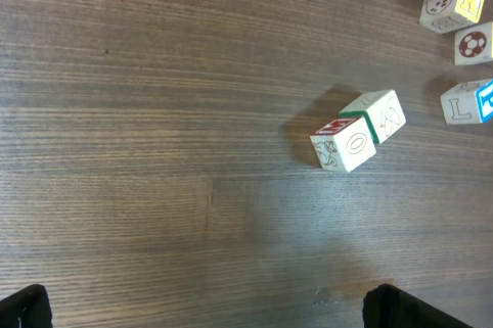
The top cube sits 12 inches from the gripper's fingertips.
